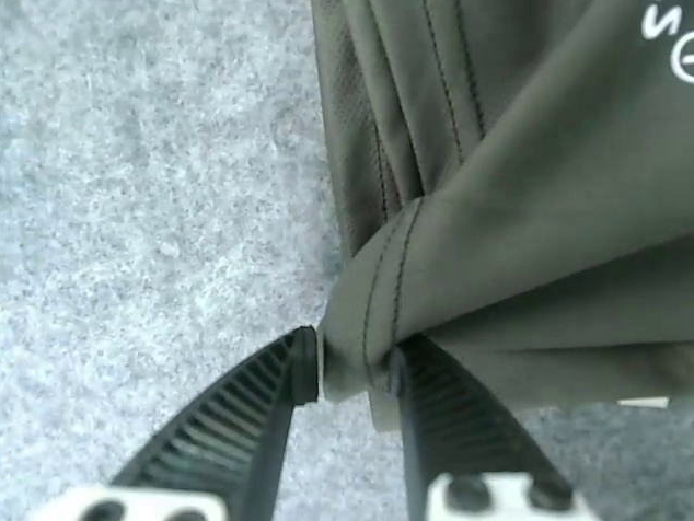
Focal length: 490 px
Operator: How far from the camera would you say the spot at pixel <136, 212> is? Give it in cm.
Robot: 14.1 cm
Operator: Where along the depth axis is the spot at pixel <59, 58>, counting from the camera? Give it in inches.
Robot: 5.2 in
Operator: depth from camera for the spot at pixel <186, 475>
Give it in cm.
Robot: 8.0 cm
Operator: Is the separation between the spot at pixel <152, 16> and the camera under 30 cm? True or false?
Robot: true
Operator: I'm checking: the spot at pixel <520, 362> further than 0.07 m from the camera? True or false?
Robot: true
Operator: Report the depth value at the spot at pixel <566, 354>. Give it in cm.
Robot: 13.5 cm
